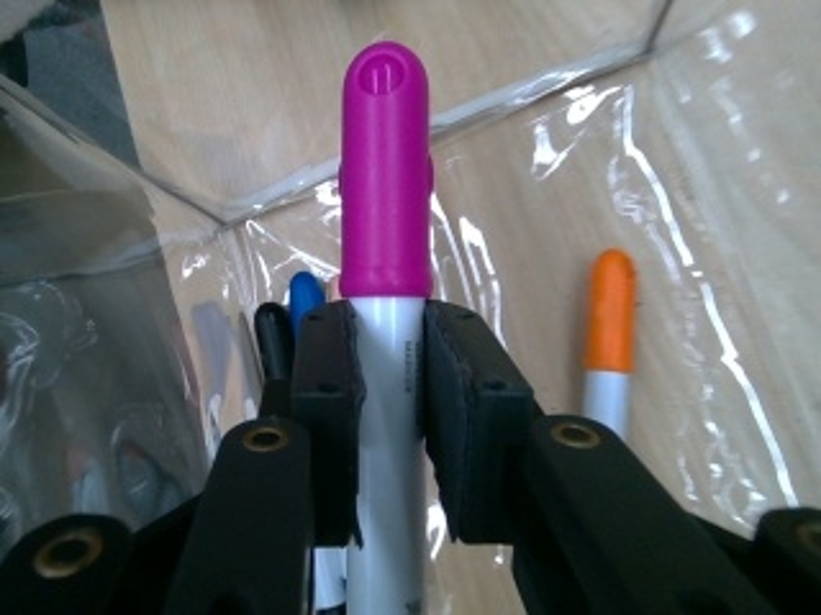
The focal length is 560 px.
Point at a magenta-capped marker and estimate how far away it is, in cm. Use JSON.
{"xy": [386, 172], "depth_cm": 10.8}
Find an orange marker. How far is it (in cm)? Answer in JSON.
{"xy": [609, 352], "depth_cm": 20.5}
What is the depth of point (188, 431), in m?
0.268
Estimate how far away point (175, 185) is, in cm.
27.6
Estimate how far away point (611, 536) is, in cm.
5.3
